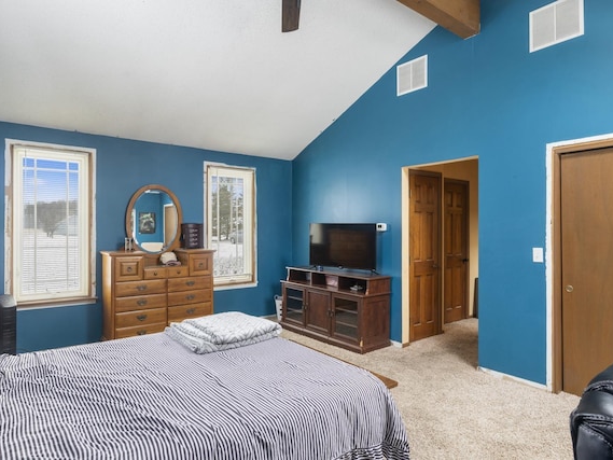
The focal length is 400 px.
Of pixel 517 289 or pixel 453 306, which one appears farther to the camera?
pixel 453 306

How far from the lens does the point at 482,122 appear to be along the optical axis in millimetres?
3743

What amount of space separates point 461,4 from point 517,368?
10.5 feet

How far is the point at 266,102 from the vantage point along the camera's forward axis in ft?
15.3

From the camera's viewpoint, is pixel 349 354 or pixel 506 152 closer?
pixel 506 152

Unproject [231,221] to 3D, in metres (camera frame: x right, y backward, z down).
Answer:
(-1.06, -5.53, -0.12)

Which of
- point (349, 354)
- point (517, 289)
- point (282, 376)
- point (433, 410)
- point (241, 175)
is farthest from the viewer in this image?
point (241, 175)

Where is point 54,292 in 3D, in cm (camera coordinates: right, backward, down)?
(-275, -425, 68)

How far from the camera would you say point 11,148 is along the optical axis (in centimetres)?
394

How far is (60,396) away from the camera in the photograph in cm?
158

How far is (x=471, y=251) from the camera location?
19.5 ft

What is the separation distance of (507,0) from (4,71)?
14.5ft

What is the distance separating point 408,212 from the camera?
4.54m

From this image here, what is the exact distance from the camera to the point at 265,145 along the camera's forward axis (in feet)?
18.0

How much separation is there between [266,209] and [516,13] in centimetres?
371

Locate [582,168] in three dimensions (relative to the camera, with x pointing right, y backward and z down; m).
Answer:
(2.15, -3.14, -0.48)

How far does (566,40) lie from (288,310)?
4068 mm

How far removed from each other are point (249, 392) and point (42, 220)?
370cm

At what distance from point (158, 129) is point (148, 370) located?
135 inches

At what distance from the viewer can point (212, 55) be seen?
374 cm

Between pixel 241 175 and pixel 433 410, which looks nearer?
pixel 433 410

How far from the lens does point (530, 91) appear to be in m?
3.38

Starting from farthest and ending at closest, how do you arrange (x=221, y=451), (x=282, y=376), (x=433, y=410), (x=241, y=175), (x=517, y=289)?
(x=241, y=175), (x=517, y=289), (x=433, y=410), (x=282, y=376), (x=221, y=451)
